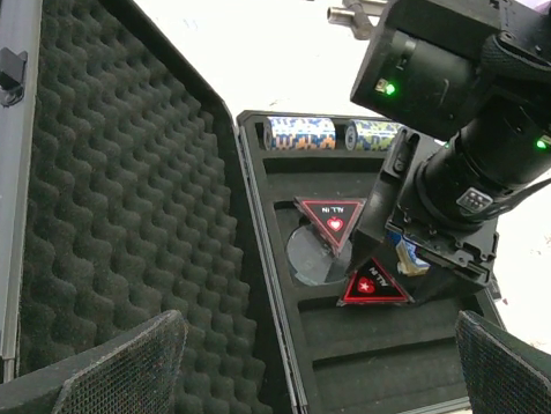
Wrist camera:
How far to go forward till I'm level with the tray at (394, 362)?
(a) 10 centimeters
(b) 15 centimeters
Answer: a
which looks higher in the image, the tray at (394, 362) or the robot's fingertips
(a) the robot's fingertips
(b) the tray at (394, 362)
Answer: a
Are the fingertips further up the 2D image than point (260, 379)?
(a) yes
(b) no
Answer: a
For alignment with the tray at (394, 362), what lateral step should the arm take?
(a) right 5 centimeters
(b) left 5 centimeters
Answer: a
